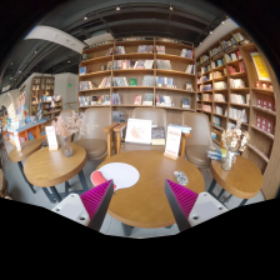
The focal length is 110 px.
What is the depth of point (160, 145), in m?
1.228
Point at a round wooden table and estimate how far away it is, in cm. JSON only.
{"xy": [148, 198], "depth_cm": 41.6}
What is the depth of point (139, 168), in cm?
63.1
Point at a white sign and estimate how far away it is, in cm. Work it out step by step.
Position in the image: (139, 130)
Endpoints: (127, 130), (150, 132)
Size in the image = √((150 − 127)² + (132 − 130)²) = 23 px
True size ≈ 28.6 cm
Distance from the camera = focal length × true size ÷ size in the image = 110 × 28.6 ÷ 23 = 136.8 cm
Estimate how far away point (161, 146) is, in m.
1.204
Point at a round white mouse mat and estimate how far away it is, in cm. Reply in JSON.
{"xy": [119, 174], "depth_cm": 56.0}
